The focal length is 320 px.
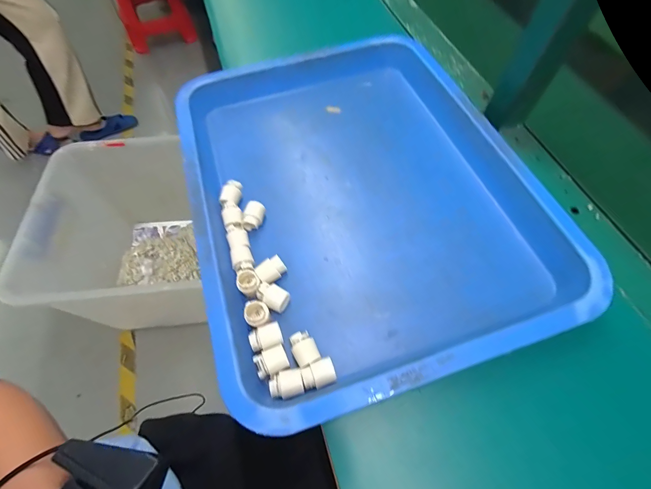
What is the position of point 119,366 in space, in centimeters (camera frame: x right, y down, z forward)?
(-64.2, 38.0, 101.0)

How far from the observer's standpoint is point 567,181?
38.0 centimetres

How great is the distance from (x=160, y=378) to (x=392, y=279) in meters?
1.131

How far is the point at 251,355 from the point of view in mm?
272

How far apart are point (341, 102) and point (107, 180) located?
3.302 ft

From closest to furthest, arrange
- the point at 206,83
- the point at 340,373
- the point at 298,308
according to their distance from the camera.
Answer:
the point at 340,373, the point at 298,308, the point at 206,83

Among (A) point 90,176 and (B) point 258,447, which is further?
(A) point 90,176

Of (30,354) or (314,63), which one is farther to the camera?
(30,354)

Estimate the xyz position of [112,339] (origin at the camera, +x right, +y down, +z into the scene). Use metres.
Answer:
(-0.663, 0.297, 1.009)

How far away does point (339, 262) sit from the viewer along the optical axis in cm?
32.6

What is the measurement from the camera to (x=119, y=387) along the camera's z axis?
3.263 ft

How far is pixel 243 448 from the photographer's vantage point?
35.8 centimetres

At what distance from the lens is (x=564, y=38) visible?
321 millimetres

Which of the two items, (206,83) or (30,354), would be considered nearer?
(206,83)

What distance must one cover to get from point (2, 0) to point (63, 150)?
0.597 m

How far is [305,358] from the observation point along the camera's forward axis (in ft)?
0.879

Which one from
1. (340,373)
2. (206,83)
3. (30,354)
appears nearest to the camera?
(340,373)

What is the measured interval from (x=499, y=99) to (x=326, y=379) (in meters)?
0.386

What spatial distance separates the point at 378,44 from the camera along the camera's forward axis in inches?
17.95

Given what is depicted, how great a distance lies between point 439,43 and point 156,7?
2.190 meters

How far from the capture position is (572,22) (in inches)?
12.14

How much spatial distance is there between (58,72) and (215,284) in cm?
152.2

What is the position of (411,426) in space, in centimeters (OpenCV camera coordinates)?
(10.7, 22.6, 40.2)
